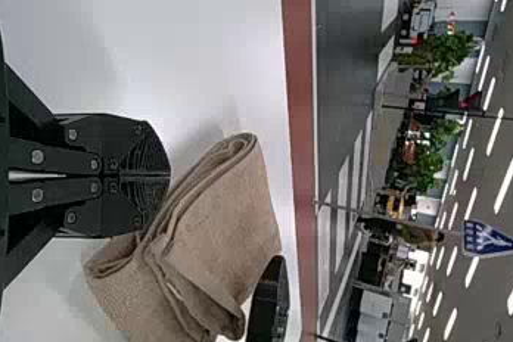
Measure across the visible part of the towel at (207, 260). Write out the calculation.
Actual size ≈ 19.7 cm
Endpoints: (124, 335), (271, 203)
Apparent size = √((271 - 124)² + (335 - 203)²) = 198 px
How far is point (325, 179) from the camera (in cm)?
405.6
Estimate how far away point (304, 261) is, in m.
3.97
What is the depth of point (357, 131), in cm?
536.3
